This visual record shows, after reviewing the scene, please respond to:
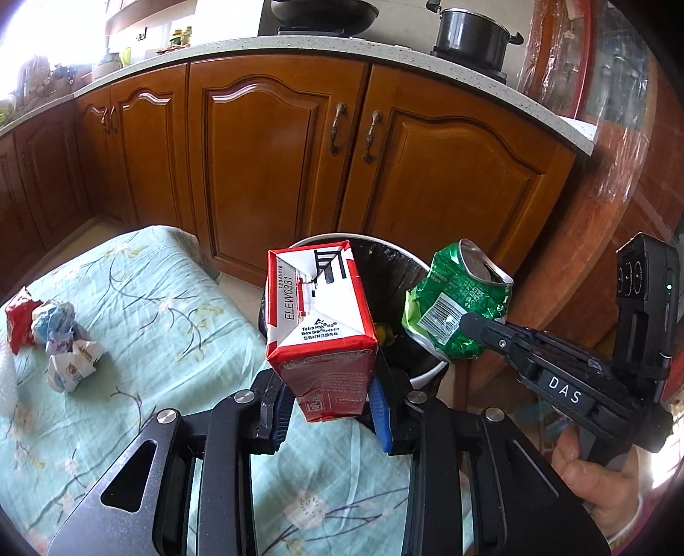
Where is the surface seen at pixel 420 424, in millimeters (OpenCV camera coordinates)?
(28, 44, 69)

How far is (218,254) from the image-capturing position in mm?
818

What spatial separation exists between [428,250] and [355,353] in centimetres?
54.8

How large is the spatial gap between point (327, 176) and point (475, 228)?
0.336 metres

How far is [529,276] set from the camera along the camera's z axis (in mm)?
534

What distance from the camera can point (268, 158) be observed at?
21.43 inches

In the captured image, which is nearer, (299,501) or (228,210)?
(299,501)

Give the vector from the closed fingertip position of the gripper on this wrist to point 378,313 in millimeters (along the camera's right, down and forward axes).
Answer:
(68, 10, 227)

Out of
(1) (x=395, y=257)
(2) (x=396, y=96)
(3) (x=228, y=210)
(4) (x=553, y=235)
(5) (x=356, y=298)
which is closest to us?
(5) (x=356, y=298)

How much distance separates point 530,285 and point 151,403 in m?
0.749

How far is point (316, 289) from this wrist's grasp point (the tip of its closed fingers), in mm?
55

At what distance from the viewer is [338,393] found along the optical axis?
0.330 ft

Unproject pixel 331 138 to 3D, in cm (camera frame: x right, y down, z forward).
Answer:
(0.5, -27.2, 45.3)

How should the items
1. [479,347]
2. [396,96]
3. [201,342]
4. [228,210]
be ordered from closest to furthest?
1. [479,347]
2. [201,342]
3. [396,96]
4. [228,210]

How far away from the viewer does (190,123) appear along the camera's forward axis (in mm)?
529

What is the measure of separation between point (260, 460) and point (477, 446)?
0.150 m

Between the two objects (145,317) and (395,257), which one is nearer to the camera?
(145,317)

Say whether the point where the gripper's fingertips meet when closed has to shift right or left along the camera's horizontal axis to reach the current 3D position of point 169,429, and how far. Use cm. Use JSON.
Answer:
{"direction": "left", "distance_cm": 4.7}

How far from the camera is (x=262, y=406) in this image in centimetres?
7.6

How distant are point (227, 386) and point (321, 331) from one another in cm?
15.5

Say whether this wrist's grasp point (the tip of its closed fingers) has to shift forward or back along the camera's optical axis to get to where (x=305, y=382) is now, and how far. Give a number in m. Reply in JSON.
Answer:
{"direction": "back", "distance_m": 0.042}

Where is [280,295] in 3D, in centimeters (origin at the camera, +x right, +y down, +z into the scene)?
(-1.6, 0.5, 8.4)

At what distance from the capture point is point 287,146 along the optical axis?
51.3 centimetres

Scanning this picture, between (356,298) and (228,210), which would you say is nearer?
(356,298)

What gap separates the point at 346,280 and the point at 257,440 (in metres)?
0.058

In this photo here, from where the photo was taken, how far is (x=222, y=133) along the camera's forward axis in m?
0.533

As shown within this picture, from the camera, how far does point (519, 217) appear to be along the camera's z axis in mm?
440
